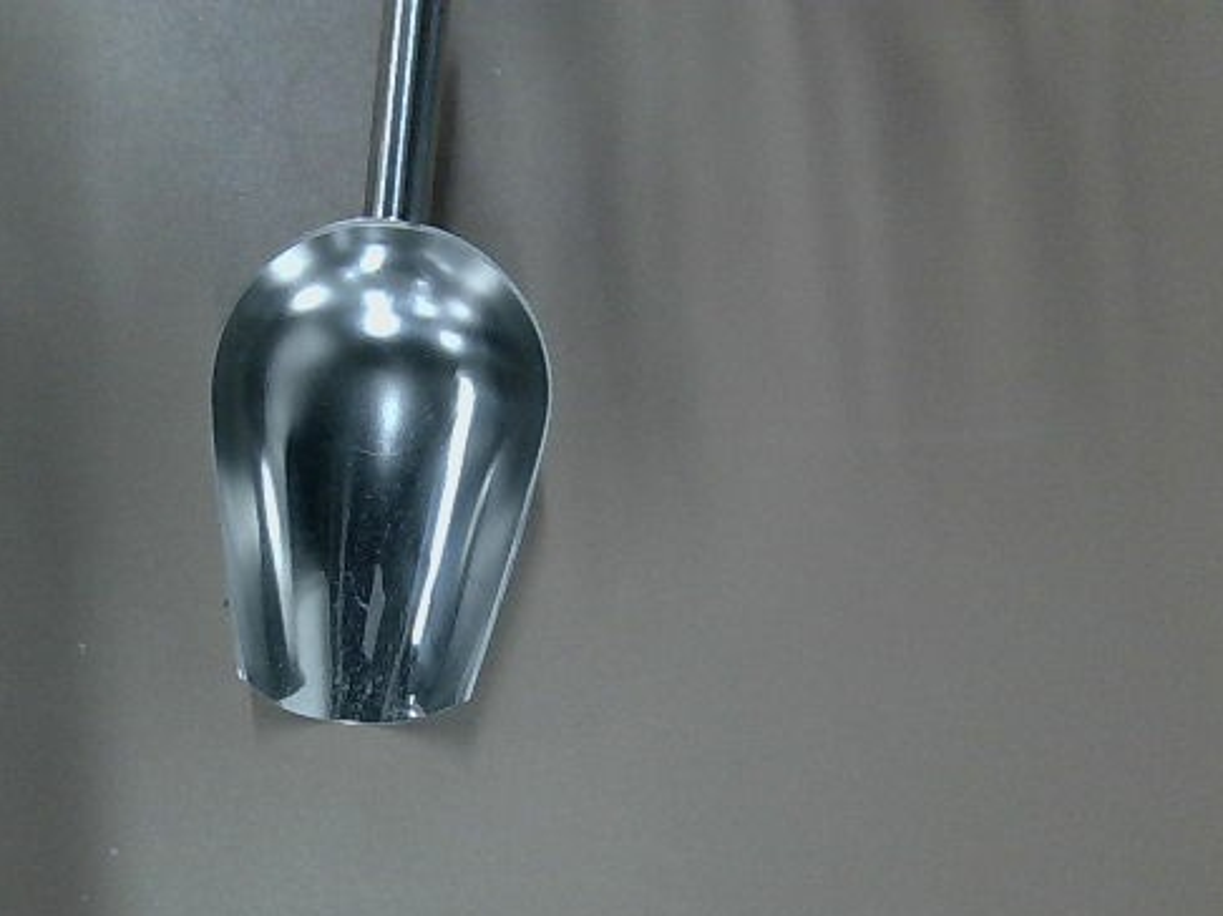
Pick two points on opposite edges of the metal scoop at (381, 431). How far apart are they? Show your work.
True size ≈ 18.8 cm
Edges: (381, 66), (381, 720)
Size in pixels = 720 - 66 = 654 px
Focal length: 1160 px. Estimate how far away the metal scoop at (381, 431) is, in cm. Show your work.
Distance = focal length * true size / size in pixels = 1160 * 18.8 / 654 = 33.3 cm
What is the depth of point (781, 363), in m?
0.38
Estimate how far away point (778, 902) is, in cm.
37.5
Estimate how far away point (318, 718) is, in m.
0.35
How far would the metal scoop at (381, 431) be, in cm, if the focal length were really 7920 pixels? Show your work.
Distance = focal length * true size / size in pixels = 7920 * 18.8 / 654 = 227.7 cm
